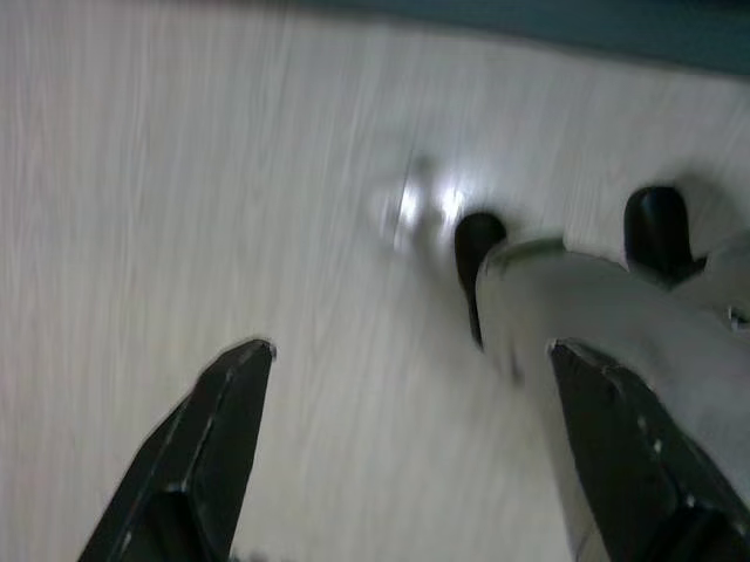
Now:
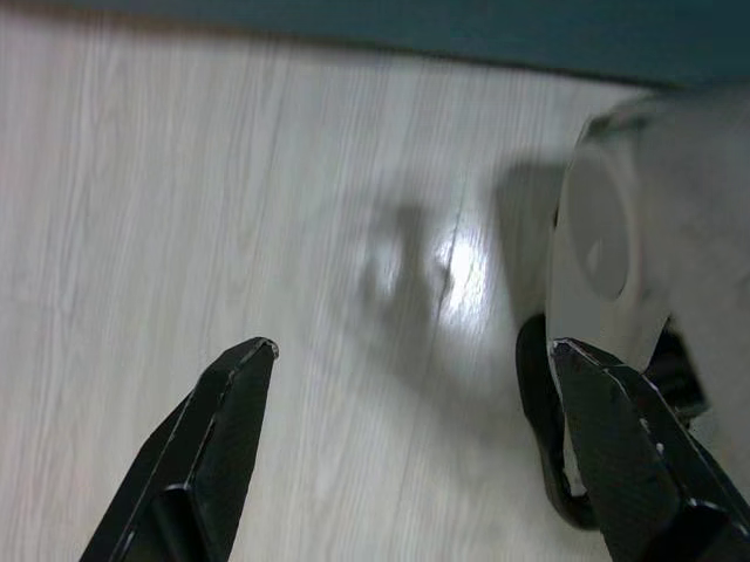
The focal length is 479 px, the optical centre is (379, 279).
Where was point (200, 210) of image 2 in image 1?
[231, 137]
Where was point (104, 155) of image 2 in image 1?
[159, 94]
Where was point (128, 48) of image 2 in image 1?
[171, 9]
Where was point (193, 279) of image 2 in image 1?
[228, 188]
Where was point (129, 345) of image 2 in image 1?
[186, 235]
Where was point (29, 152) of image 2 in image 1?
[105, 91]
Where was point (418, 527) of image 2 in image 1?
[384, 359]
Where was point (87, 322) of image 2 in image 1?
[155, 218]
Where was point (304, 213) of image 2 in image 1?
[305, 140]
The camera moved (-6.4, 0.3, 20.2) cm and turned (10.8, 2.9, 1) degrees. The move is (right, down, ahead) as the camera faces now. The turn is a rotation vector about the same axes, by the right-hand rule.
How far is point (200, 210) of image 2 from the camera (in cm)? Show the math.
Match in image 1: (231, 137)
Lens distortion: small
Without the rotation = (231, 137) rotated by (-10.8, -2.9, -1) degrees = (208, 232)
Shift in y = 232 - 210 = 22 px
Pixels from centre = 232 - 279 = -47 px
Depth = (focal length × move down - pixels from centre × move ahead) / shift = (479 × 0.3 - (-47) × 20.2) / 22 = (143.7 - (-949.4)) / 22 = 1093.1 / 22 = 49.7 cm
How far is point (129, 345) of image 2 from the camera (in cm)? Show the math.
Match in image 1: (186, 235)
Lens distortion: small
Without the rotation = (186, 235) rotated by (-10.8, -2.9, -1) degrees = (157, 329)
Shift in x = 157 - 129 = 28 px
Pixels from centre = 157 - 379 = -222 px
Depth = (focal length × move right - pixels from centre × move ahead) / shift = (479 × (-6.4) - (-222) × 20.2) / 28 = (-3065.6 - (-4484.4)) / 28 = 1418.8 / 28 = 50.7 cm
